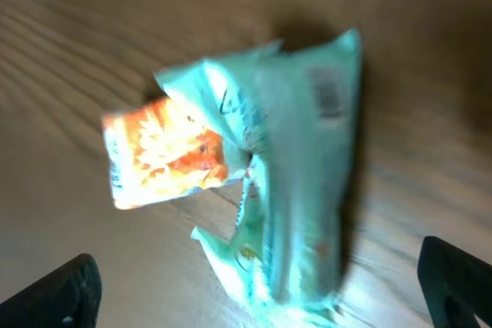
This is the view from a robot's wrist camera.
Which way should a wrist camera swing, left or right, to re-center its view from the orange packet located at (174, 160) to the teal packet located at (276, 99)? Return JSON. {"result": "right"}
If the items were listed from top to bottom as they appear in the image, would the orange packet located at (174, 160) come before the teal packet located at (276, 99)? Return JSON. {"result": "no"}
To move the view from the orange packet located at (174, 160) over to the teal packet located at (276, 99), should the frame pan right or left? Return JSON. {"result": "right"}
